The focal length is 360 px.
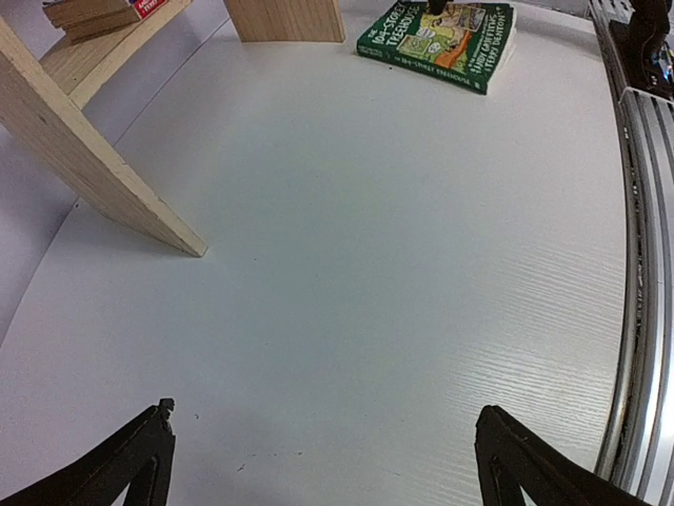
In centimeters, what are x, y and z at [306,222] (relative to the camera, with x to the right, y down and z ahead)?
(-2.0, -2.4, 35.1)

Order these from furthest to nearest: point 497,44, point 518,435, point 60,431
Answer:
point 497,44
point 60,431
point 518,435

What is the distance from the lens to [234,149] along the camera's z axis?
0.426m

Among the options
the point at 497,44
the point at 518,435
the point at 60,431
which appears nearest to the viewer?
the point at 518,435

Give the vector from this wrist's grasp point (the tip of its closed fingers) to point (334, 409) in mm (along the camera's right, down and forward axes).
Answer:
(6, 76, 173)

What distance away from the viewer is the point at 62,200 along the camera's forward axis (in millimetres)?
462

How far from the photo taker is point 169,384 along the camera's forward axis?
0.302 m

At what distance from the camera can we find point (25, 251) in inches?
16.36

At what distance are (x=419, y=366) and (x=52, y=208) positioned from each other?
55.7cm

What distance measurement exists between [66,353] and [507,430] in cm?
45.6

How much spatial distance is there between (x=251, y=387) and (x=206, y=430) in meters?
0.059

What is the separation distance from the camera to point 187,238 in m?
0.332

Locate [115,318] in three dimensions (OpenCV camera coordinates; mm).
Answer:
(-237, 80, 348)

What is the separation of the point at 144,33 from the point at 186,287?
0.242m

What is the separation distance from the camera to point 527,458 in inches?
2.53

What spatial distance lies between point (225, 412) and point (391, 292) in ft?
0.583

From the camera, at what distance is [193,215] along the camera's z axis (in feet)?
1.278

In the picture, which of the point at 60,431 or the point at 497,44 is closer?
the point at 60,431

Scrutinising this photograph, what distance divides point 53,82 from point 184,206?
0.243 metres

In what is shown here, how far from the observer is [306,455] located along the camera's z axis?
0.825 feet

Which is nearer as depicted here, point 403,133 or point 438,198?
point 438,198

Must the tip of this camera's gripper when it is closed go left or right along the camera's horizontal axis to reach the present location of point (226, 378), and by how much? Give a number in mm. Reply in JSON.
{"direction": "left", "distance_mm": 88}

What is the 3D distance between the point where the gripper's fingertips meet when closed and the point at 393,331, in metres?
0.200

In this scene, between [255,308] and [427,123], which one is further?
[427,123]

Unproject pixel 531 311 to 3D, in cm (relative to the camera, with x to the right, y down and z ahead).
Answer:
(17.1, 5.4, 26.5)

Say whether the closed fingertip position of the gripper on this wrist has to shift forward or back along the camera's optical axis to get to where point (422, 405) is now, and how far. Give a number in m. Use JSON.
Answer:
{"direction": "forward", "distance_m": 0.160}

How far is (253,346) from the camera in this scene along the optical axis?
11.97 inches
